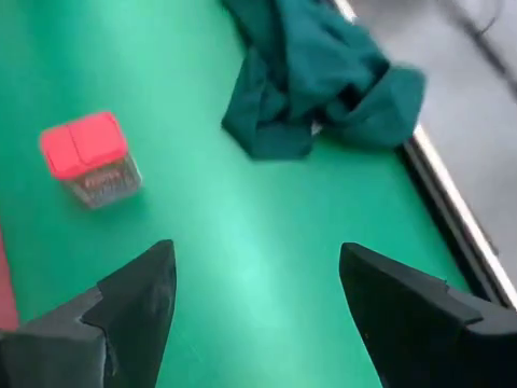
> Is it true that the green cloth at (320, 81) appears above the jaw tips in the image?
yes
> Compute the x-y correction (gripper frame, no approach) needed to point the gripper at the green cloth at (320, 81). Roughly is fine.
0.08 m right, 0.04 m up
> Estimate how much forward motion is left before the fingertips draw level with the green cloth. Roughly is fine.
0.28 m
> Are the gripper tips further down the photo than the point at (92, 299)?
no
